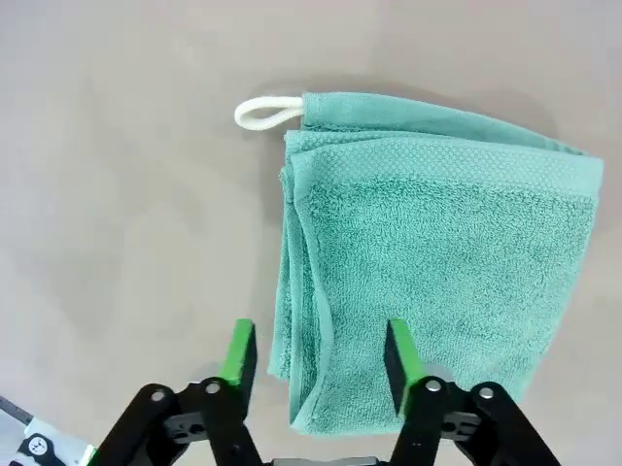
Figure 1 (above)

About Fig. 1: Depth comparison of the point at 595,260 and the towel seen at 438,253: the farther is the point at 595,260.
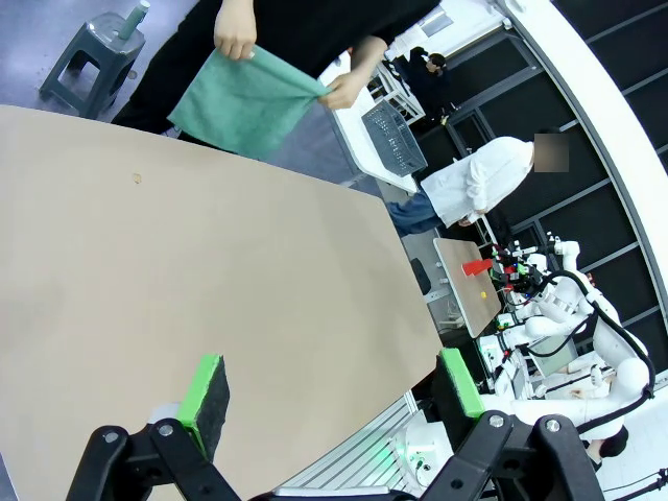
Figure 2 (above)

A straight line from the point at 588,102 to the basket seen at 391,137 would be 3.142 m long.
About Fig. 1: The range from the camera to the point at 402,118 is 0.147 m.
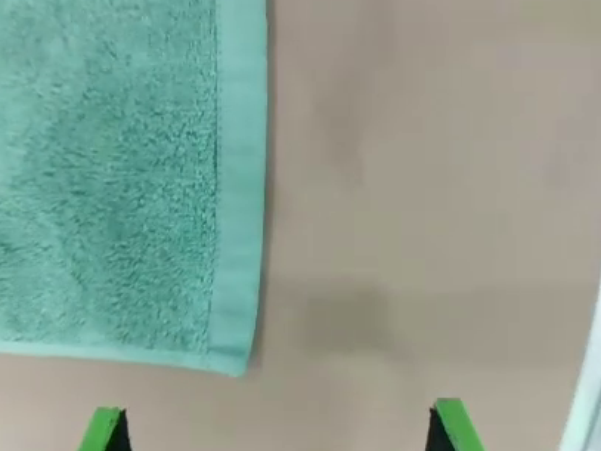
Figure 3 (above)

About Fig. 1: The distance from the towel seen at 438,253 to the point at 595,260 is 0.137 m.
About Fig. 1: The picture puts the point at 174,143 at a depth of 0.175 m.
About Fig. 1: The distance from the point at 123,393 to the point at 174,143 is 0.231 m.
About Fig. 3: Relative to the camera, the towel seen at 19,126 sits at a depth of 0.184 m.
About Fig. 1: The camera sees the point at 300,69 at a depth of 0.158 m.
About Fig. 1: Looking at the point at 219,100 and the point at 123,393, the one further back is the point at 123,393.
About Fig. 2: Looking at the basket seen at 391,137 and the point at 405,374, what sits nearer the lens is the point at 405,374.
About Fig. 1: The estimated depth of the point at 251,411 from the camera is 0.257 m.
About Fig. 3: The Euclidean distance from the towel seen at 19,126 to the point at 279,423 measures 0.158 m.
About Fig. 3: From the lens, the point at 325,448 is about 0.212 m away.
